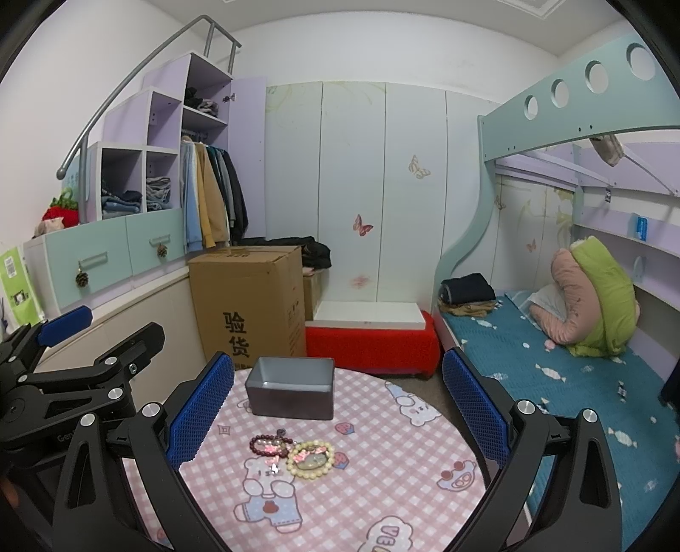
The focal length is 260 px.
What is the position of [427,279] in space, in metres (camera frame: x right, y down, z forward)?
(0.611, -0.024, 1.667)

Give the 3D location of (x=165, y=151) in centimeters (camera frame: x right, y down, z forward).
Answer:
(-78.2, -60.3, 91.2)

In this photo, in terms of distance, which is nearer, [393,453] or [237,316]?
[393,453]

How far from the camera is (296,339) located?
122.4cm

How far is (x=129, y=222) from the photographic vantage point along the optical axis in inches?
30.57

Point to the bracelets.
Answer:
(293, 452)

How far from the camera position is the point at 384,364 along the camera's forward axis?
4.850 ft

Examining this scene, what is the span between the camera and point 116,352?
0.311 ft

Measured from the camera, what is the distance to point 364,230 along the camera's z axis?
1627 mm

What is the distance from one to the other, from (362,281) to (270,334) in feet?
2.709

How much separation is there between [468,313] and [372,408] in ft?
3.870

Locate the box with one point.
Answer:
(291, 387)

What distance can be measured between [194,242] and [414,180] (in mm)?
1296

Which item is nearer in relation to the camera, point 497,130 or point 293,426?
point 293,426

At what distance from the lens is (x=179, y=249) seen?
1106mm

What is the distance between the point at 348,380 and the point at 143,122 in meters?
1.246

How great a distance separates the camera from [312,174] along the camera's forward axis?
1554 mm

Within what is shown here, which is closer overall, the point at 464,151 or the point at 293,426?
the point at 293,426

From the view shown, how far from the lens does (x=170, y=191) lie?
1068mm
